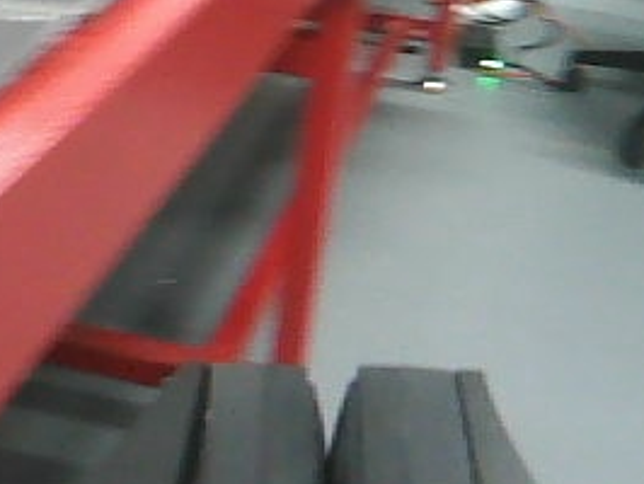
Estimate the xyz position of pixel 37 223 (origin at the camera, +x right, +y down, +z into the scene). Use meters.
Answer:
(-0.107, -0.007, 0.451)

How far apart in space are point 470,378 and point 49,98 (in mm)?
388

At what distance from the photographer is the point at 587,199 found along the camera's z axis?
7.568 ft

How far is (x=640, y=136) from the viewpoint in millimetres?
2450

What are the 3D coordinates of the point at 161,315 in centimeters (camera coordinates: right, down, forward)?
(-23.8, 10.9, 178.1)

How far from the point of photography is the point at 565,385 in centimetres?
174.2

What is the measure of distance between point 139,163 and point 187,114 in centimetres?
8.2

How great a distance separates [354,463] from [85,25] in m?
0.482

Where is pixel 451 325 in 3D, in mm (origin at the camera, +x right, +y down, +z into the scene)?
(200, 128, 1853)

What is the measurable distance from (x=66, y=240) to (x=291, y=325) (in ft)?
2.956

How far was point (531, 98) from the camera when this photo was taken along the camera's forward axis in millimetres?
2755

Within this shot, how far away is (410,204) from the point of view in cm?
221.4

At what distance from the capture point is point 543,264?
2.059 metres

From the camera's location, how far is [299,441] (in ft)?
0.349

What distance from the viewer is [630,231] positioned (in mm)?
2206

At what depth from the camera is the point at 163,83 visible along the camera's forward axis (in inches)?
22.91
